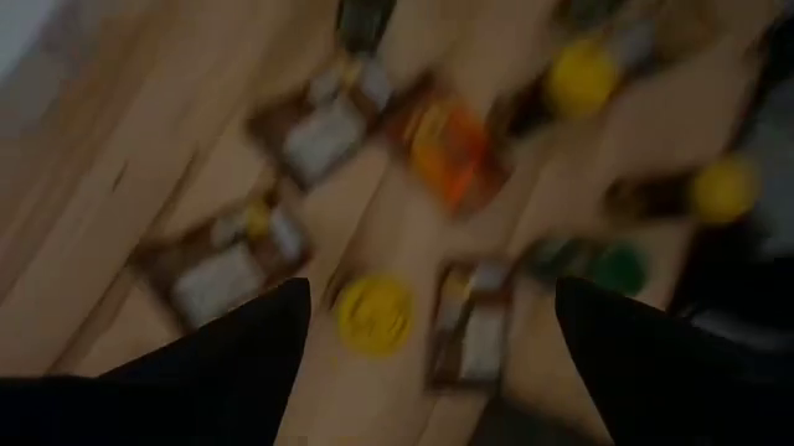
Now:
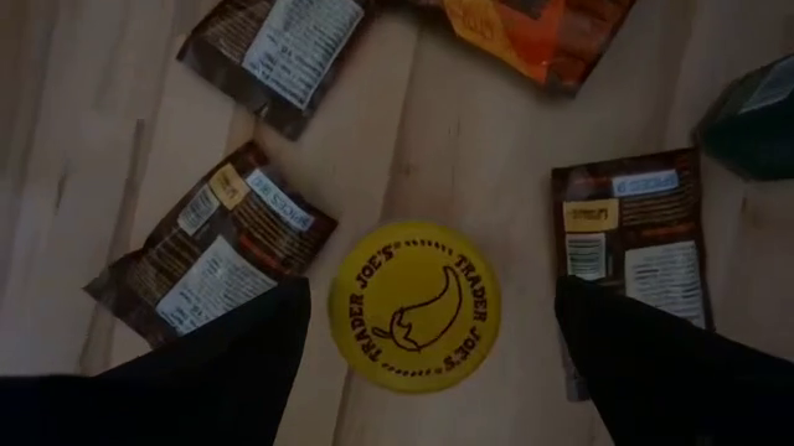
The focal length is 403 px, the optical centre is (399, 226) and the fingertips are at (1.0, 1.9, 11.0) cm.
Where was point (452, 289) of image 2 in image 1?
[392, 315]
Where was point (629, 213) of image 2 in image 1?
[476, 291]
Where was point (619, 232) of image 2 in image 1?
[469, 300]
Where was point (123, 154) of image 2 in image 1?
[177, 172]
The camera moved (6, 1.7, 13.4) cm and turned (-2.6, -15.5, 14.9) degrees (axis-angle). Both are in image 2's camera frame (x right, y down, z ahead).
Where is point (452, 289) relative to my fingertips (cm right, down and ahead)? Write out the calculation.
Match in image 1: (392, 315)
Lens distortion: small
Without the rotation = (392, 315) rotated by (2.6, 15.5, -14.9) degrees = (524, 284)
Shift in x = 524 - 452 = 72 px
Pixels from centre = 524 - 399 = 125 px
Depth = (focal length · move right - pixels from centre · move ahead) / shift = (403 · 6 - 125 · 13.4) / 72 = (2418 - 1675) / 72 = 743 / 72 = 10.3 cm
Right of the camera = (x - centre x) · depth / focal length = (452 - 399) · 10.3 / 403 = 1.4 cm
Down from the camera = (y - centre y) · depth / focal length = (289 - 226) · 10.3 / 403 = 1.6 cm
From the fingertips = (right, down, depth) - fingertips = (1.4, 1.6, 10.3) - (1.0, 1.9, 11.0) = (0.4, -0.3, -0.7) cm
Between the fingers? yes
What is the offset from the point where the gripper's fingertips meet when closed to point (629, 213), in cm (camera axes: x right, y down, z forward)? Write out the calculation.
Match in image 1: (476, 291)
Lens distortion: small
Without the rotation = (476, 291) rotated by (2.6, 15.5, -14.9) degrees = (610, 239)
Shift in y = 239 - 213 = 26 px
Pixels from centre = 239 - 226 = 13 px
Depth = (focal length · move down - pixels from centre · move ahead) / shift = (403 · 1.7 - 13 · 13.4) / 26 = (685.1 - 174.2) / 26 = 510.9 / 26 = 19.6 cm
Right of the camera = (x - centre x) · depth / focal length = (629 - 399) · 19.6 / 403 = 11.2 cm
Down from the camera = (y - centre y) · depth / focal length = (213 - 226) · 19.6 / 403 = -0.6 cm
From the fingertips = (right, down, depth) - fingertips = (11.2, -0.6, 19.6) - (1.0, 1.9, 11.0) = (10.2, -2.5, 8.6) cm
Between the fingers? no
